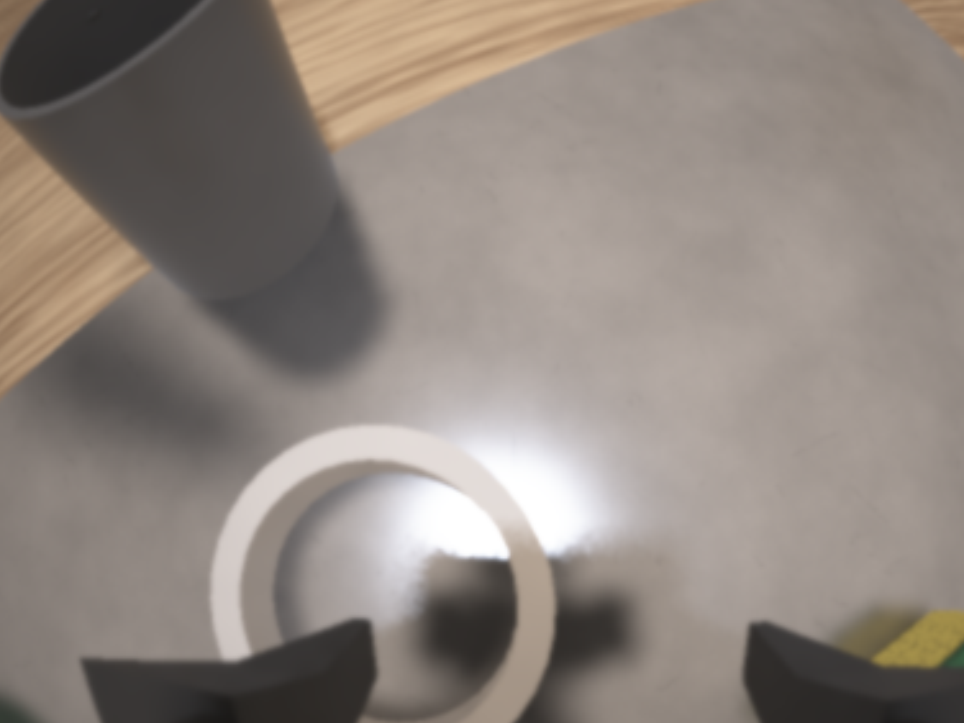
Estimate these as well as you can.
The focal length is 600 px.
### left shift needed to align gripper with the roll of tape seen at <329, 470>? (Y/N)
Y

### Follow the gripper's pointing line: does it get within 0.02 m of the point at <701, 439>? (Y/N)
N

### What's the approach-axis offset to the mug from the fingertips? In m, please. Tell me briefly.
0.024 m from the fingertips.

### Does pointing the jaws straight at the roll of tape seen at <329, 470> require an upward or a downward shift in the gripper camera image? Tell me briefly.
Up in the wrist-cam view.

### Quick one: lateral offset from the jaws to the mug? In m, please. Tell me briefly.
For the mug: 0.089 m to the left.

